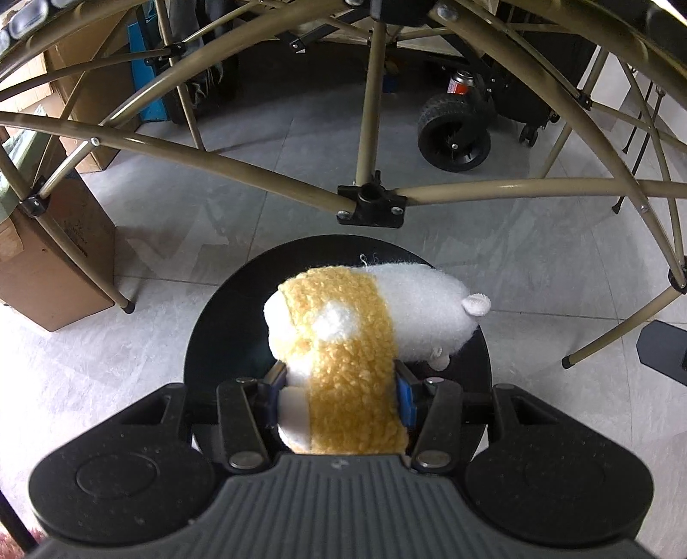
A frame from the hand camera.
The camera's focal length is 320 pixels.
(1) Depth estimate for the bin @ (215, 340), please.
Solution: Around 230 millimeters
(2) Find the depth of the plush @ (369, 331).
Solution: Around 133 millimeters
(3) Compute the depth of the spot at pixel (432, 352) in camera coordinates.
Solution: Around 157 millimeters
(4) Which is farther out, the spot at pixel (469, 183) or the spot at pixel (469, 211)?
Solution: The spot at pixel (469, 211)
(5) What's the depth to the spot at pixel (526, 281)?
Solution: Around 568 millimeters
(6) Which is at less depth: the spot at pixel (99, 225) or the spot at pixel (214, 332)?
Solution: The spot at pixel (214, 332)
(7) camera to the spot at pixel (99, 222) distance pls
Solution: Around 526 millimeters
